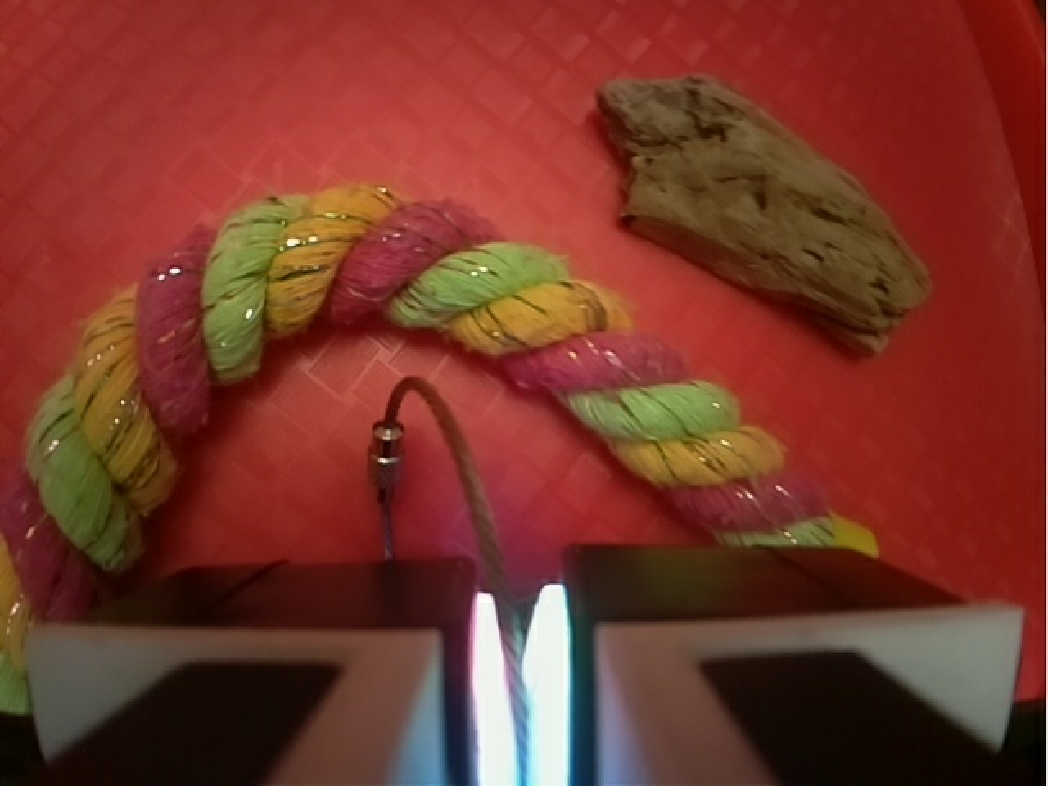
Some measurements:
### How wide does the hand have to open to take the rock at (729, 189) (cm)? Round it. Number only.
2

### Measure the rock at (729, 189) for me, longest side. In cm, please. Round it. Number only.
6

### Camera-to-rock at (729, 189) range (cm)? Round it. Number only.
8

